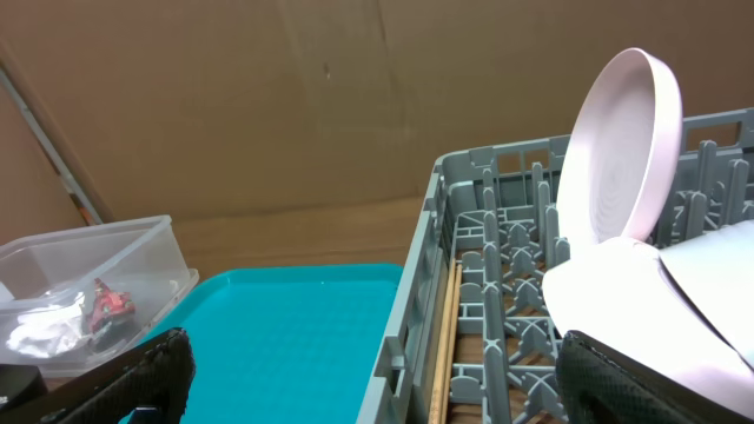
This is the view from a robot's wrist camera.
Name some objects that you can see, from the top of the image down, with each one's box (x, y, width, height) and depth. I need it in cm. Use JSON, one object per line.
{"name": "light pink plate", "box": [557, 48, 125, 210], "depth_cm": 30.9}
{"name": "gray plastic dish rack", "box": [358, 108, 396, 316], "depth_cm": 45.7}
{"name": "clear plastic container", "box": [0, 216, 198, 161], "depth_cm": 38.1}
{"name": "wooden chopsticks", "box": [429, 258, 33, 166], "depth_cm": 25.9}
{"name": "turquoise tray", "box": [147, 265, 255, 159], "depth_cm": 38.3}

